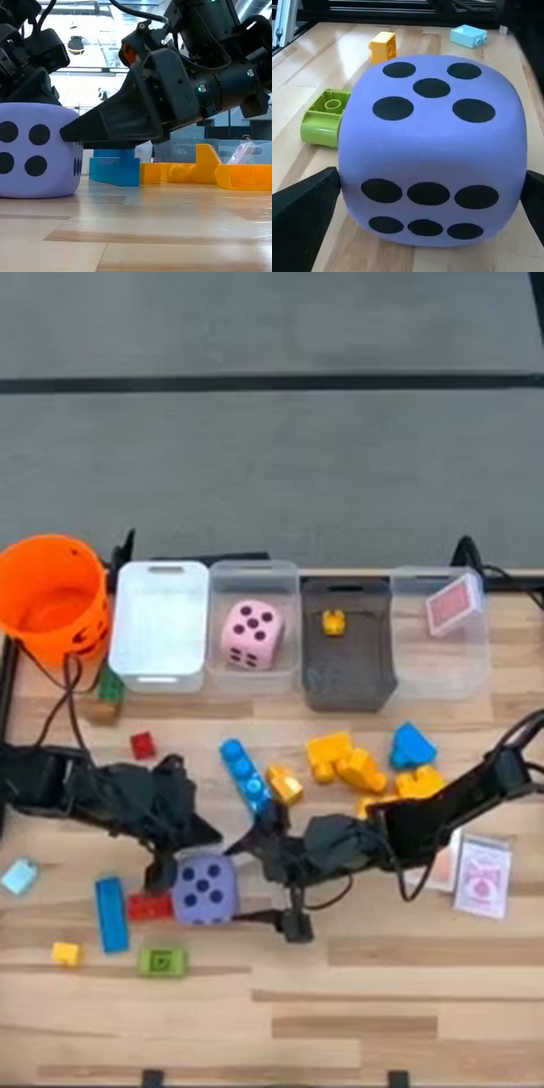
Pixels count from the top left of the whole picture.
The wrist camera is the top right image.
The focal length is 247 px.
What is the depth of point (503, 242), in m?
0.138
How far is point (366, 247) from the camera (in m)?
0.138
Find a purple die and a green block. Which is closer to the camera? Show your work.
Purple die: pixel (431, 147), depth ≈ 8.8 cm
Green block: pixel (326, 117), depth ≈ 19.2 cm
Compare the depths: 8.8 < 19.2
Answer: purple die
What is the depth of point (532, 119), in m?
0.218
